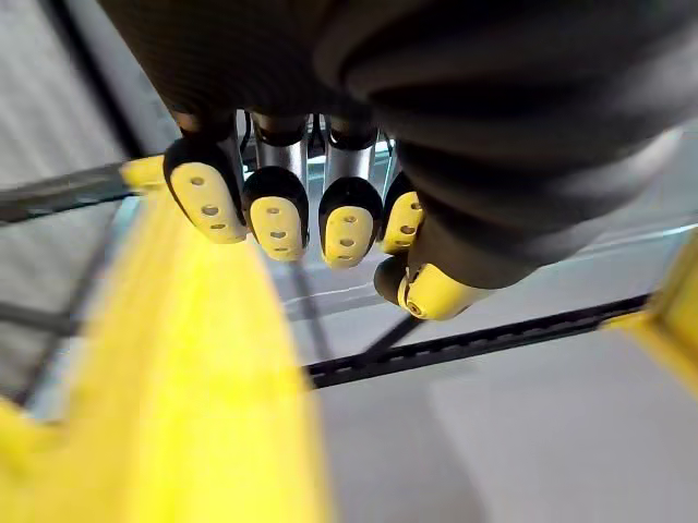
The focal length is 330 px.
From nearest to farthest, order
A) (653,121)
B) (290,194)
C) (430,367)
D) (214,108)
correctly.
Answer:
(653,121)
(214,108)
(290,194)
(430,367)

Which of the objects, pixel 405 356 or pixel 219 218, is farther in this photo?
pixel 405 356

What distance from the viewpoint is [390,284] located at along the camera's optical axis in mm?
132

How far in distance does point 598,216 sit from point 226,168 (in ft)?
0.314

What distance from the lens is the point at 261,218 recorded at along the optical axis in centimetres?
11.2

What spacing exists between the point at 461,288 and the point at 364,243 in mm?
46

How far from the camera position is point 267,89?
0.070 meters

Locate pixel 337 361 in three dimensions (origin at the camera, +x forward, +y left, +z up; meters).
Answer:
(0.666, 0.039, -0.178)

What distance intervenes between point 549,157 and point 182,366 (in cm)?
14.2

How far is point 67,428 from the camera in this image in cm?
10.6

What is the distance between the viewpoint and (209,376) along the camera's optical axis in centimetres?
15.3

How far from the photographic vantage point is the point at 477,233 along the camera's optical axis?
0.068 meters

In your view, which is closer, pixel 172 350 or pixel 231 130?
pixel 231 130

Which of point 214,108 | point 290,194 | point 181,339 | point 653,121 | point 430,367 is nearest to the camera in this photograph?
point 653,121

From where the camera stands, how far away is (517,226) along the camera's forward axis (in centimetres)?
6.2

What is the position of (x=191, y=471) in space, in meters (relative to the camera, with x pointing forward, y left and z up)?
(0.120, 0.060, -0.072)

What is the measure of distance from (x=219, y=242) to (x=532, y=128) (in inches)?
4.24

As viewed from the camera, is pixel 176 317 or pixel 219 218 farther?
pixel 176 317

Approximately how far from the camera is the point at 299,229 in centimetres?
11.9

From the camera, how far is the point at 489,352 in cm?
67.5

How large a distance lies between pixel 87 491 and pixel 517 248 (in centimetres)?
12.8

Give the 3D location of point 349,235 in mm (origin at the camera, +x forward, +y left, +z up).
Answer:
(121, 3, 14)

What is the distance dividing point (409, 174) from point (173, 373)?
11.7 centimetres
